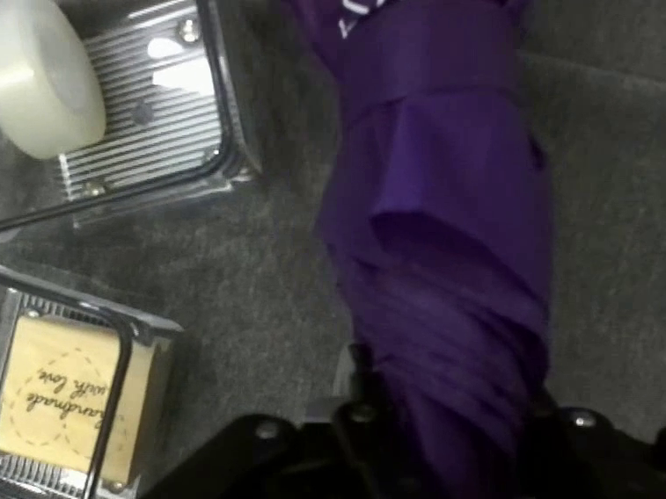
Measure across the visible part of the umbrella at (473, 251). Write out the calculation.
True size ≈ 4.6 cm
Edges: (333, 267), (550, 243)
Size in pixels = sqrt((550 - 333)^2 + (267 - 243)^2) = 218 px
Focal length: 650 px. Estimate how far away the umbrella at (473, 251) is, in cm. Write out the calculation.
Depth = focal length * true size / size in pixels = 650 * 4.6 / 218 = 13.7 cm
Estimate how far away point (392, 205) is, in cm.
12.8
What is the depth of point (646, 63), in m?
0.225
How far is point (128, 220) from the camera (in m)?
0.259
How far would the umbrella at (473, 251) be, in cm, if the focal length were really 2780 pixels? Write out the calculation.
Depth = focal length * true size / size in pixels = 2780 * 4.6 / 218 = 58.7 cm
